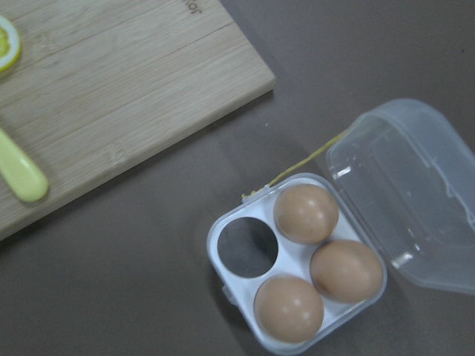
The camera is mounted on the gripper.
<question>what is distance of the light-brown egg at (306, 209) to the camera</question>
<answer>Around 21.9 cm</answer>
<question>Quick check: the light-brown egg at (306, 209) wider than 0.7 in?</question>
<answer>Yes</answer>
